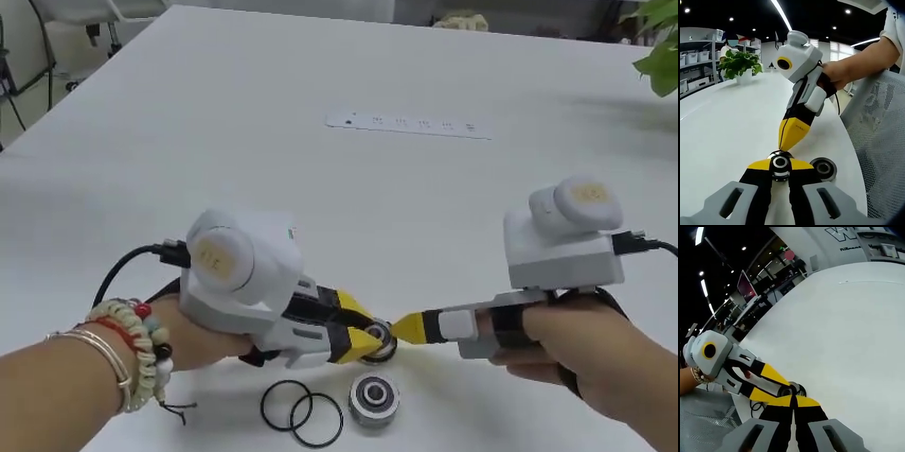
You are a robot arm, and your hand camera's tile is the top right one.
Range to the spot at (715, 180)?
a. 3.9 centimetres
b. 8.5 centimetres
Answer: b
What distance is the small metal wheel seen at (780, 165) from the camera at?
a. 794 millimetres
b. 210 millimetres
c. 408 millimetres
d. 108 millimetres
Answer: d
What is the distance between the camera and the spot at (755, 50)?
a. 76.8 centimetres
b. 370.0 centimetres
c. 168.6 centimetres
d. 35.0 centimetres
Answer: b
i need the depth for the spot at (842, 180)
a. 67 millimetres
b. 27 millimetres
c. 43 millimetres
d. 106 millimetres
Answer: d
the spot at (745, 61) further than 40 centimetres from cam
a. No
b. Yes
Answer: b
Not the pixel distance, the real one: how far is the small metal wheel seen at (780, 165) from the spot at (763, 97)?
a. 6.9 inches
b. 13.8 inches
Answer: b
